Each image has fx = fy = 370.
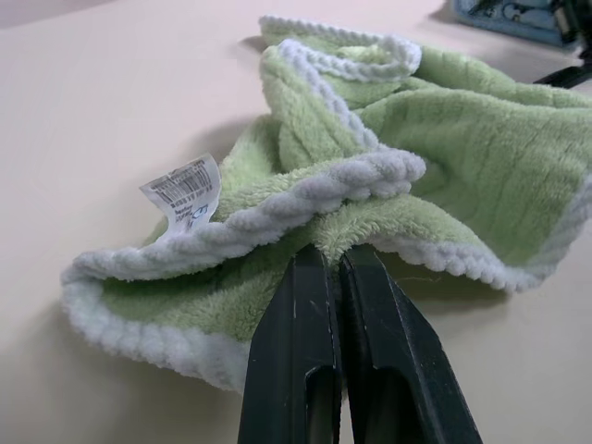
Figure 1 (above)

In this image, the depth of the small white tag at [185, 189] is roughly 12.7 cm.
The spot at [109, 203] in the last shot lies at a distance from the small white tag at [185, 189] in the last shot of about 6.8 cm.
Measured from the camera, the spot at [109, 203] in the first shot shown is 17.2 cm away.
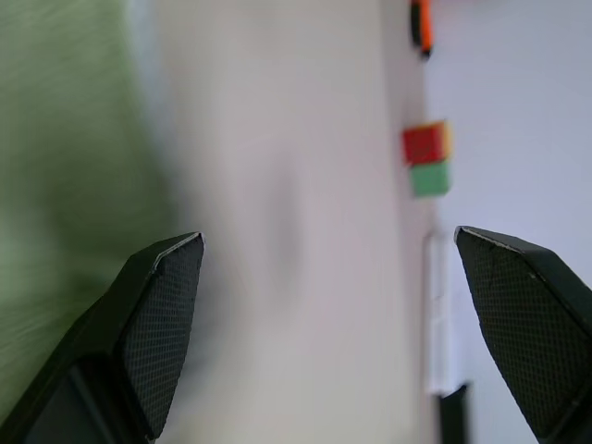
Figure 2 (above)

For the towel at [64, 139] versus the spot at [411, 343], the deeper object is the spot at [411, 343].
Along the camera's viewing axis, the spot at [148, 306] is 6.4 cm out.
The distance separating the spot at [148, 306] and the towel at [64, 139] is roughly 5.8 cm.
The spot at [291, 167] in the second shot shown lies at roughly 20.4 cm from the camera.
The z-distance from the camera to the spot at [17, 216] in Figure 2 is 8.4 cm.
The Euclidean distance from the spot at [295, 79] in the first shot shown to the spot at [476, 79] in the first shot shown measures 10.2 cm.
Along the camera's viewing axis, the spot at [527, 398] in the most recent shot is 7.0 cm out.
